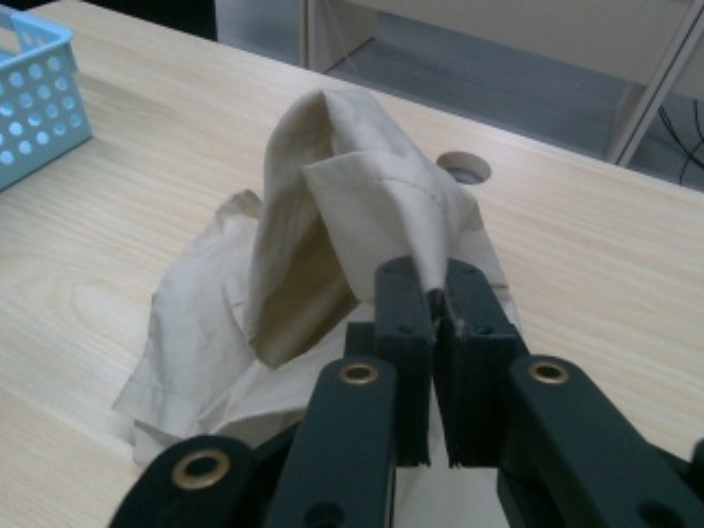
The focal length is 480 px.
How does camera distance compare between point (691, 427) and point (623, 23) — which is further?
point (623, 23)

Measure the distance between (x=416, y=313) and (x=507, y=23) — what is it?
167.3 centimetres

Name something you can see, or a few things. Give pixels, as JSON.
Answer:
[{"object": "cloth", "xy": [342, 166]}]

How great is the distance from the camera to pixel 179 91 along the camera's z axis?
18.84 inches

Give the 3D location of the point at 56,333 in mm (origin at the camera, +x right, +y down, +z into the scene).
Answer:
(-171, 40, 286)

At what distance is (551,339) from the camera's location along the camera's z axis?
299 mm

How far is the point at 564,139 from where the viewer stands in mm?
1788

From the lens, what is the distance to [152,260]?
32.7 centimetres

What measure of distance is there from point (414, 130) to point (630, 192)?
0.20 metres

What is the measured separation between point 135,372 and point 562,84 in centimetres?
230.2

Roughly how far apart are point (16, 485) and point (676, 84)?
5.589 feet

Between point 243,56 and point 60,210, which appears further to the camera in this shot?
point 243,56

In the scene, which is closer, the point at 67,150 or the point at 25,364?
the point at 25,364

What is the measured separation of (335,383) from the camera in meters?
0.07

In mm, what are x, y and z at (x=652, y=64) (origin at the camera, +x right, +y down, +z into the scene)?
(887, -589, 1351)

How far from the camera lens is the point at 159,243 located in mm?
338

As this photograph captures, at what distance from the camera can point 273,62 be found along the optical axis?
536 millimetres

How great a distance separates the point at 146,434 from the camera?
0.783 ft
